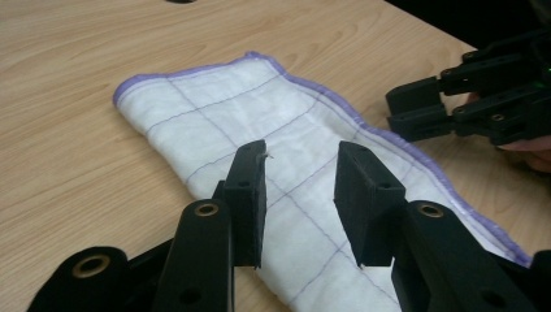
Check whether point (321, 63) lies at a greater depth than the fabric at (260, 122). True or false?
true
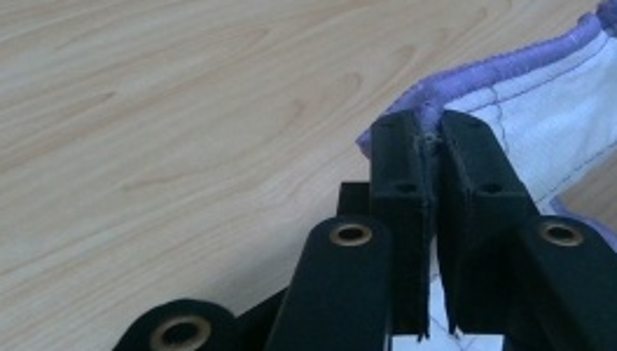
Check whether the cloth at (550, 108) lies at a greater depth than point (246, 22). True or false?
false
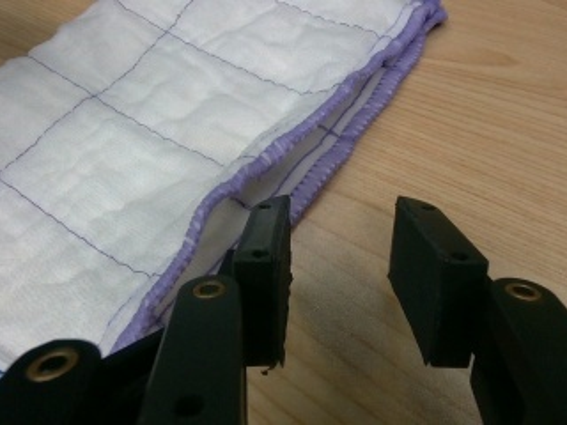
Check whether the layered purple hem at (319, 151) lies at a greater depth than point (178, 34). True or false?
false
